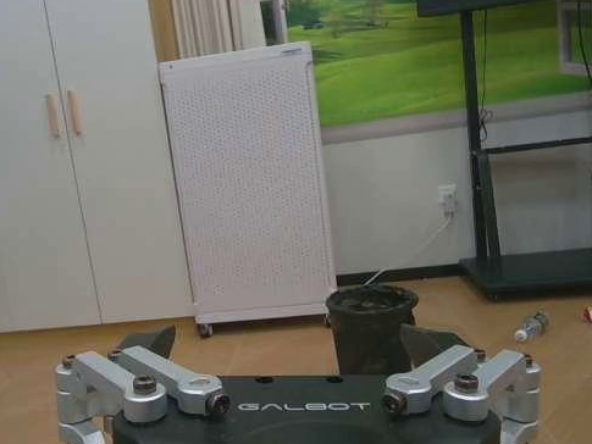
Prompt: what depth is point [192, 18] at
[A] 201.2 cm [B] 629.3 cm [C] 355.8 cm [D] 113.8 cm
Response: A

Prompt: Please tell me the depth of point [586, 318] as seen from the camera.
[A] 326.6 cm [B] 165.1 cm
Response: B

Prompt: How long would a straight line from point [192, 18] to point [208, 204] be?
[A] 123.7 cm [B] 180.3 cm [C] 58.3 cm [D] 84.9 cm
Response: D

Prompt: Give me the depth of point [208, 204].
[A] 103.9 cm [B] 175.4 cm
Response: B

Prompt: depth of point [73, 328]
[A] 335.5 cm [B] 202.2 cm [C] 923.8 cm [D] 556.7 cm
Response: B

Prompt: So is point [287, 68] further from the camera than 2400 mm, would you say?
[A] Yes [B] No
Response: B

